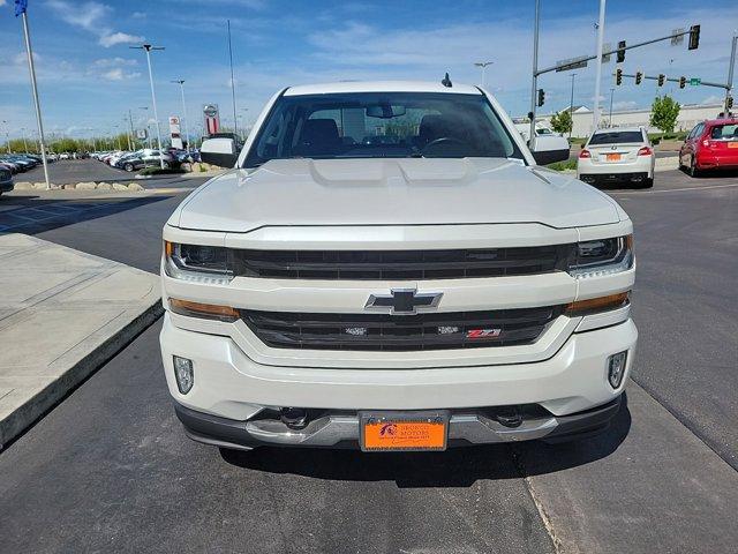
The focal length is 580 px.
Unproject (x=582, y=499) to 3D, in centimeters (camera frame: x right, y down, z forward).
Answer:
(97, 101, 264)

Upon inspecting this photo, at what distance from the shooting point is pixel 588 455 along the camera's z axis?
2996mm

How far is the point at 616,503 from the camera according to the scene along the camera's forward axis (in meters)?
2.60

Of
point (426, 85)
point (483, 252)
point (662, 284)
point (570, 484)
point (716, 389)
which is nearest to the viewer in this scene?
point (483, 252)

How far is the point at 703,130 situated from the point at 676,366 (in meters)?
16.5

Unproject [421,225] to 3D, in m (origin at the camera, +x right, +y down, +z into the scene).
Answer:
(0.20, -0.19, 2.19)

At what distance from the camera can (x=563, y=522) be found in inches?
97.3

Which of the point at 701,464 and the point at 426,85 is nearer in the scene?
the point at 701,464

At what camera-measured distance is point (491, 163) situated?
3.33 m

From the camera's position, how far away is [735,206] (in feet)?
39.3

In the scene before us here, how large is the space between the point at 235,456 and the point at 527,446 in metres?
1.54

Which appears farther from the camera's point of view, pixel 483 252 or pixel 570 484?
pixel 570 484

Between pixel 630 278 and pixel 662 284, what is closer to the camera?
pixel 630 278

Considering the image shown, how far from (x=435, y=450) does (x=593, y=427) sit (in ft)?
2.30

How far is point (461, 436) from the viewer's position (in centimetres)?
230

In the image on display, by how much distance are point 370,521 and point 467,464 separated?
2.13 feet

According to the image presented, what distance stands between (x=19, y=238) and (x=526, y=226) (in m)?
10.2

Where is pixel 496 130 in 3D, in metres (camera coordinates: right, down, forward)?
(0.86, -0.99, 3.94)

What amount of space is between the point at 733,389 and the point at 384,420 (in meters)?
2.66

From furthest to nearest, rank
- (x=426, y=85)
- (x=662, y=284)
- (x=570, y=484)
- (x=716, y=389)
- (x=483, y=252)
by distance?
(x=662, y=284), (x=426, y=85), (x=716, y=389), (x=570, y=484), (x=483, y=252)

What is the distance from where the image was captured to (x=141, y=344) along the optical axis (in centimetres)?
471

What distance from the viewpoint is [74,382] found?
3904mm

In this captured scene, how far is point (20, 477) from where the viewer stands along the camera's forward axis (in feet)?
9.51
